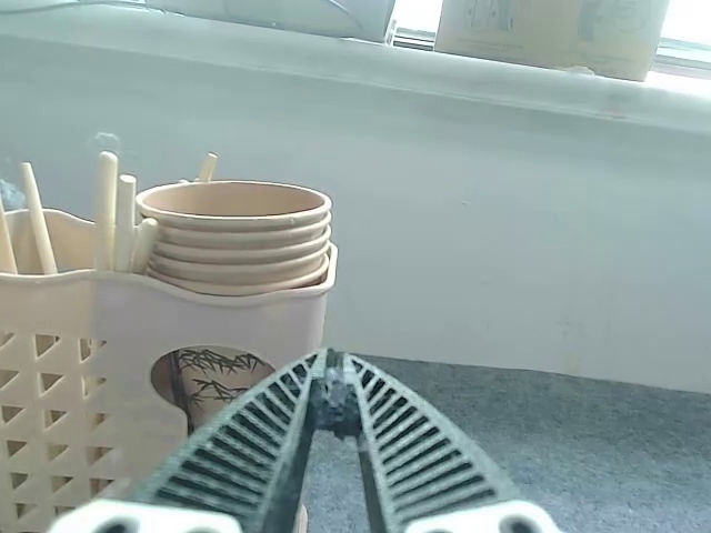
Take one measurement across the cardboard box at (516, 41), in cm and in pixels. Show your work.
Physical size ≈ 17.8 cm
Edge pixels: (436, 41), (659, 41)
Size in the image = 659 - 436 = 223 px
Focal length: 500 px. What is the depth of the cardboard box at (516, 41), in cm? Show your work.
Distance from the camera = focal length * physical size / size in the image = 500 * 17.8 / 223 = 39.9 cm
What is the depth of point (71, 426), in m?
0.191
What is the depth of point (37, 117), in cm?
43.1
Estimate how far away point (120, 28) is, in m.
0.388
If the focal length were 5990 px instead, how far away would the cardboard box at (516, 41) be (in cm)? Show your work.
Distance from the camera = focal length * physical size / size in the image = 5990 * 17.8 / 223 = 478.1 cm
